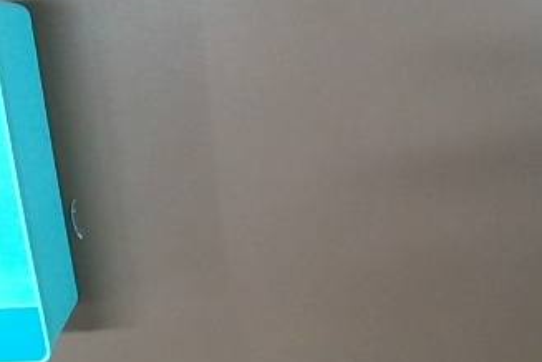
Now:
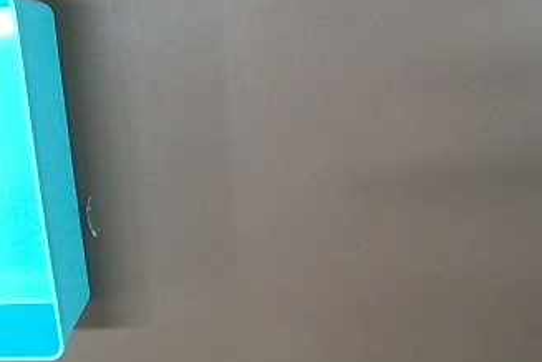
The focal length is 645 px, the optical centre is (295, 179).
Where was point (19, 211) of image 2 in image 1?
[3, 216]
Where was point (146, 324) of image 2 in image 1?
[136, 325]
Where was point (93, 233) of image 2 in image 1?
[79, 235]
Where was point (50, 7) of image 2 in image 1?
[26, 9]
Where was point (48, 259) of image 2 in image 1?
[32, 264]
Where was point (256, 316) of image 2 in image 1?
[245, 314]
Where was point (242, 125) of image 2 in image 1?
[225, 122]
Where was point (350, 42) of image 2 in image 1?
[331, 35]
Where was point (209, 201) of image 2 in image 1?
[194, 200]
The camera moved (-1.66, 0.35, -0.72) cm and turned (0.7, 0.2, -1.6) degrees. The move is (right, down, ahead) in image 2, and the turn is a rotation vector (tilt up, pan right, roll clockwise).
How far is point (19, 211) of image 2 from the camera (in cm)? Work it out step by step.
Match in image 1: (3, 216)
Lens distortion: small
With the camera's turn undone = (3, 216) rotated by (-0.7, -0.2, 1.6) degrees = (-1, 216)
Parallax in x = -1 − 19 = -20 px
Pixels from centre = -1 − 295 = -296 px
Depth = (focal length × move right − pixels from centre × move ahead) ÷ parallax = (645 × (-1.66) − (-296) × (-0.72)) ÷ (-20) = (-1070.7 − 213.12) ÷ (-20) = -1283.82 ÷ (-20) = 64.2 cm
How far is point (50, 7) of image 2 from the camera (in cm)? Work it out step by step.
Match in image 1: (26, 9)
Lens distortion: small
With the camera's turn undone = (26, 9) rotated by (-0.7, -0.2, 1.6) degrees = (29, 10)
Parallax in x = 29 − 50 = -21 px
Pixels from centre = 29 − 295 = -266 px
Depth = (focal length × move right − pixels from centre × move ahead) ÷ parallax = (645 × (-1.66) − (-266) × (-0.72)) ÷ (-21) = (-1070.7 − 191.52) ÷ (-21) = -1262.22 ÷ (-21) = 60.1 cm
